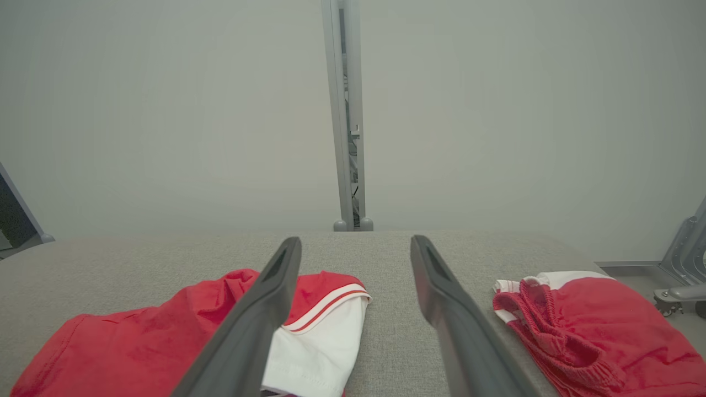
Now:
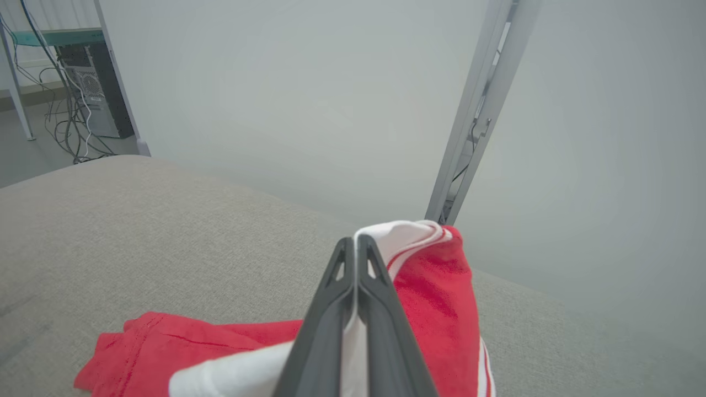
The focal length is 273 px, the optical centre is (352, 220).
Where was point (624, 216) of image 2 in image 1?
[471, 166]
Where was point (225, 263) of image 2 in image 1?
[175, 282]
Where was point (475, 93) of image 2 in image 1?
[340, 111]
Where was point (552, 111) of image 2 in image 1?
[395, 110]
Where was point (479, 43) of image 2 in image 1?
[329, 75]
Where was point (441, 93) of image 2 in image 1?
[316, 117]
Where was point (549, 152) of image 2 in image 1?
[406, 138]
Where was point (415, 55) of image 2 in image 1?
[287, 94]
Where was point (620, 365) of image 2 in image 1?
[478, 249]
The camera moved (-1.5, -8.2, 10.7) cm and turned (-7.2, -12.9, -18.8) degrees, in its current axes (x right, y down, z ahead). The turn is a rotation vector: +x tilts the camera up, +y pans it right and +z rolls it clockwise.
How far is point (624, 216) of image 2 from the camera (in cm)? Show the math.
In image 1: (471, 166)
Lens distortion: too large to triangulate
Estimated depth ≈ 49.3 cm
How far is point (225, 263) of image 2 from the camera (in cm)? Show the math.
In image 1: (175, 282)
Lens distortion: small
Corrected for the turn = (175, 282) rotated by (7.2, 12.9, 18.8) degrees = (249, 199)
Disparity in y = 199 − 263 = -64 px
Pixels from centre = 199 − 220 = -21 px
Depth = (focal length × move down − pixels from centre × move ahead) ÷ disparity = (273 × (-8.2) − (-21) × 10.7) ÷ (-64) = (-2238.6 − (-224.7)) ÷ (-64) = -2013.9 ÷ (-64) = 31.5 cm
